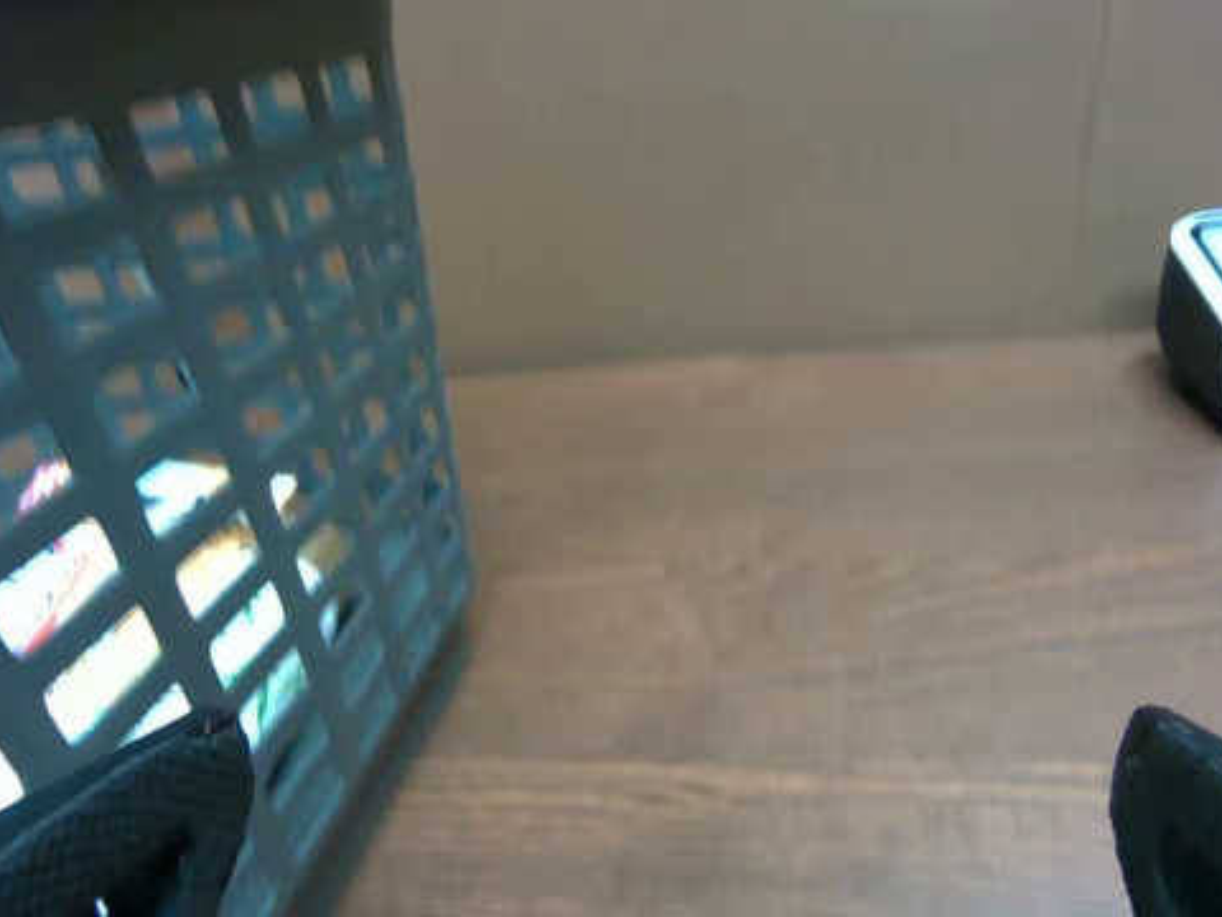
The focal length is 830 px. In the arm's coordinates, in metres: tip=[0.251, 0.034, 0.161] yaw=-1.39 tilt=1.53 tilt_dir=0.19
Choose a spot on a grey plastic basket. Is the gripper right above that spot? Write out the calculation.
Grey plastic basket: at (141, 276)
Spot straight below the gripper: below the image
Error right in the image ≈ -0.109 m
Error up in the image ≈ 0.105 m
Image right, in the arm's axes = (cos(yaw), sin(yaw)) = (cos(-1.39), sin(-1.39)) = (0.180, -0.984)
Image up, in the arm's axes = (-sin(yaw), cos(yaw)) = (0.984, 0.180)
Move = error right × image right + error up × image up = -0.109 × (0.180, -0.984) + 0.105 × (0.984, 0.180) = (0.084, 0.126) m
Goal = tip + move = (0.251, 0.034) + (0.084, 0.126) = (0.335, 0.160) m
Length of the move = √(0.084² + 0.126²) = 0.151 m
Lined up (within 0.02 m)? 0.151 ≥ 0.02, so no
